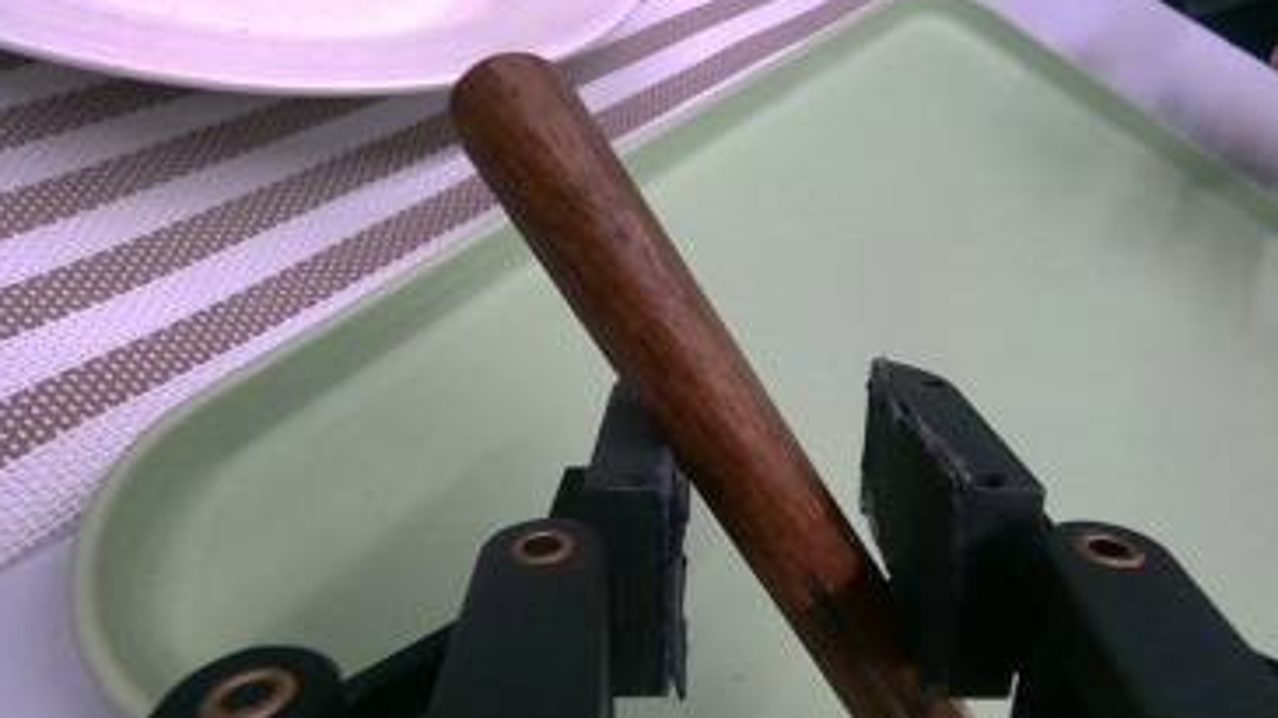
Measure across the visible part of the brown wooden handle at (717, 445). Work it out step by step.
Physical span ≈ 1.1 cm
Edges: (687, 466), (771, 410)
Span in pixels = √((771 - 687)² + (466 - 410)²) = 101 px
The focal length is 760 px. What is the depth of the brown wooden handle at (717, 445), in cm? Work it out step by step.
Distance from the camera = focal length · physical span / span in pixels = 760 · 1.1 / 101 = 8.3 cm
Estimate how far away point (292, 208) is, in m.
0.172
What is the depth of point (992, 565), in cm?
7.3
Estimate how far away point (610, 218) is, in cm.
7.7
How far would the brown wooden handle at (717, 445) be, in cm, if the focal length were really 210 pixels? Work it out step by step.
Distance from the camera = focal length · physical span / span in pixels = 210 · 1.1 / 101 = 2.3 cm
